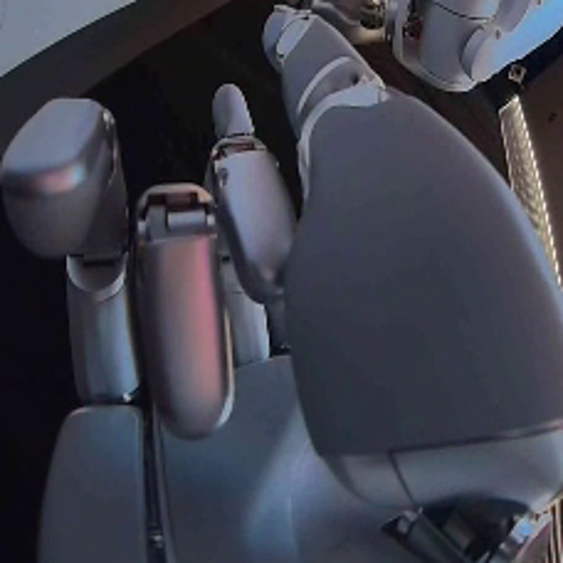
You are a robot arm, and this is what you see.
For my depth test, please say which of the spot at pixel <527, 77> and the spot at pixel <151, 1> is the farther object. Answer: the spot at pixel <527, 77>
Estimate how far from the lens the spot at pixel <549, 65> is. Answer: 6.9 feet
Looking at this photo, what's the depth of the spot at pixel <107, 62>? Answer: 1.0 feet
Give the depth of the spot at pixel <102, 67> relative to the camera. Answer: 1.0 feet
